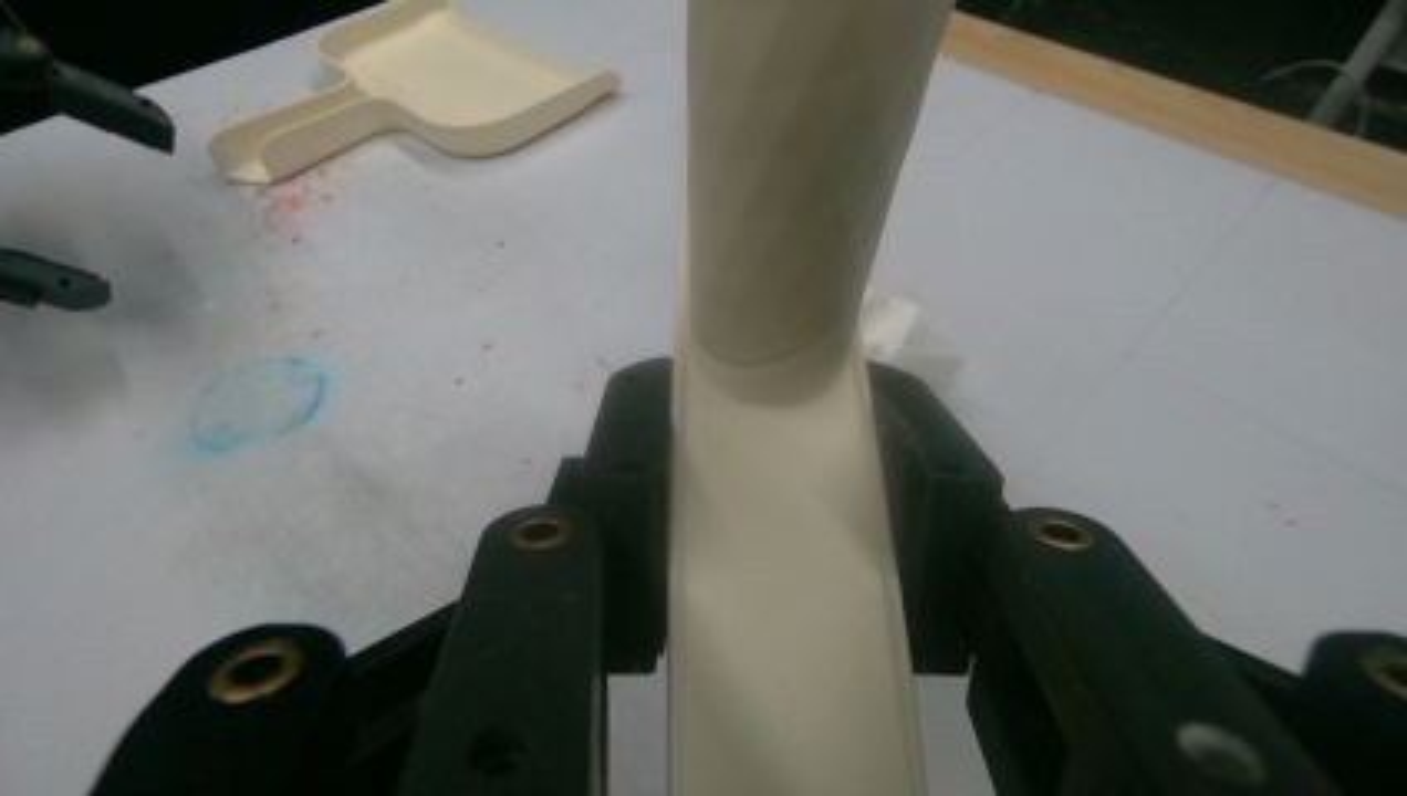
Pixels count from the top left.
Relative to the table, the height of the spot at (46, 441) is 0.0 in.
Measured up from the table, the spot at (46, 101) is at 2.9 in.
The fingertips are 4.3 in off the table.
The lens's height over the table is 7.9 in.
